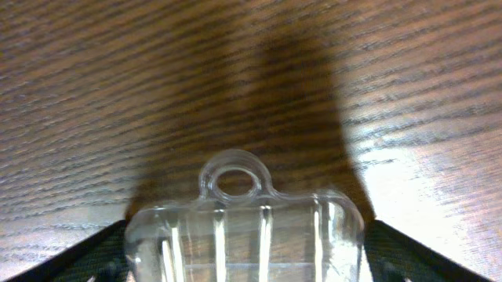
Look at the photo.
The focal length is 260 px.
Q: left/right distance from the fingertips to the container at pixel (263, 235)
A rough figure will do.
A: Right by 5 millimeters.
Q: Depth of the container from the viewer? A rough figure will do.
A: 82 millimeters.
